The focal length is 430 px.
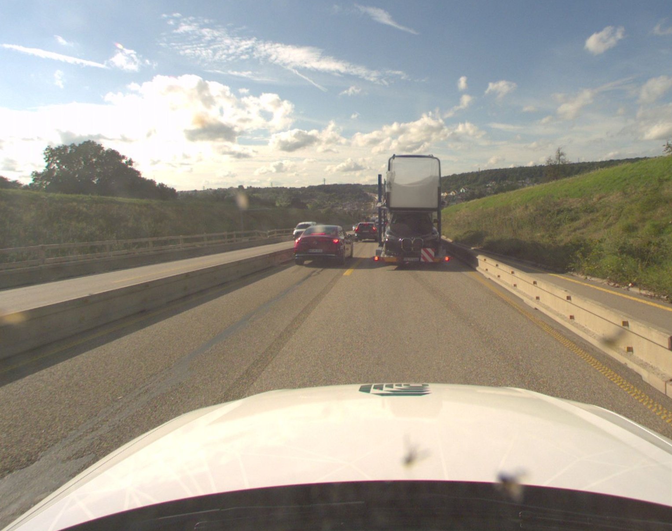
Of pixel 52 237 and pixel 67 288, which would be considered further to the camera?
pixel 52 237

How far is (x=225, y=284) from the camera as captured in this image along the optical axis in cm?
1144

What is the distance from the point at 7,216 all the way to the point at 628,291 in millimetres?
67291

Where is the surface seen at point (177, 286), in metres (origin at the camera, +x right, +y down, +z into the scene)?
(-3.19, 0.38, 9.41)

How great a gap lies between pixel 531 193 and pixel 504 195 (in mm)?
16617

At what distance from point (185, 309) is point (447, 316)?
472cm

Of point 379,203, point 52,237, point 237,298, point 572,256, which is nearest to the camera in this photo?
point 237,298

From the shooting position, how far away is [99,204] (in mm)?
77834

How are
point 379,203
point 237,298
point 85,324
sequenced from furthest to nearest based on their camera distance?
point 379,203
point 237,298
point 85,324

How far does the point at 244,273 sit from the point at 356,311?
6154mm

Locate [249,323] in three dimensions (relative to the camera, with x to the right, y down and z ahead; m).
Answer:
(-1.28, 0.86, 6.96)

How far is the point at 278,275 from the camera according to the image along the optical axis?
43.5 feet

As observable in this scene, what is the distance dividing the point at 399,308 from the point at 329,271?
20.9 feet

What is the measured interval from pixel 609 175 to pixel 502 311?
32755 millimetres

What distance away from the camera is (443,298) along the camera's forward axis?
8.39 meters

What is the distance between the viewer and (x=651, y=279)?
8.09 meters

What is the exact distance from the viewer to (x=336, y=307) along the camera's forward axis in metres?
7.99

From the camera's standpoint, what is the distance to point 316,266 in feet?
51.1

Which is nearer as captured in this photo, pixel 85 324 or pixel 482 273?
pixel 85 324

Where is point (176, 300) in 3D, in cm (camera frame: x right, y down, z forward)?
(-309, 65, 908)

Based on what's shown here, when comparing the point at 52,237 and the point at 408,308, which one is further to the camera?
the point at 52,237

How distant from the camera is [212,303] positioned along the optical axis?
28.8ft

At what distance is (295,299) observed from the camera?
8.81 m
